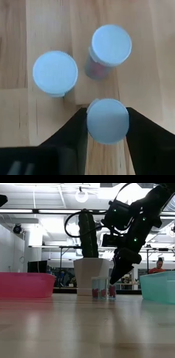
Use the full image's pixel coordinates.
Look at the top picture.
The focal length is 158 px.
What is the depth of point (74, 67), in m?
0.09
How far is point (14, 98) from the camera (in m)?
0.14
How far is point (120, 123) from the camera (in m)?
0.09
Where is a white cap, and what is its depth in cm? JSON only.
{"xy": [107, 121], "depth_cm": 9.3}
